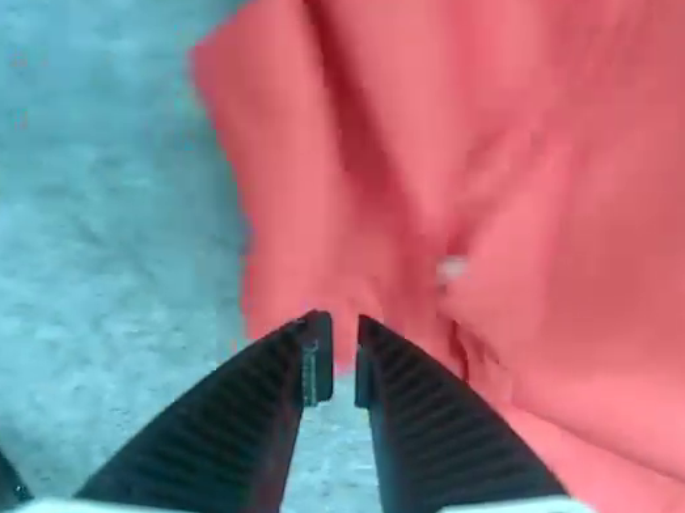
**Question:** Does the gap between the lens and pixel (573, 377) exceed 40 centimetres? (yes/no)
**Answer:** No.

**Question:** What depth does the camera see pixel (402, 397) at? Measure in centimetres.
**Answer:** ~10.7 centimetres.

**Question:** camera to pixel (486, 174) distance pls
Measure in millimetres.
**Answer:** ~156 millimetres.

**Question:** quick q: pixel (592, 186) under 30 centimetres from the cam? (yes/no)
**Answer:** Yes.

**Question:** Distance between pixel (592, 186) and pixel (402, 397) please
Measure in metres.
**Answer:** ~0.087 metres.

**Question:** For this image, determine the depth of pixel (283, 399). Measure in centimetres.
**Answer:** ~10.6 centimetres.

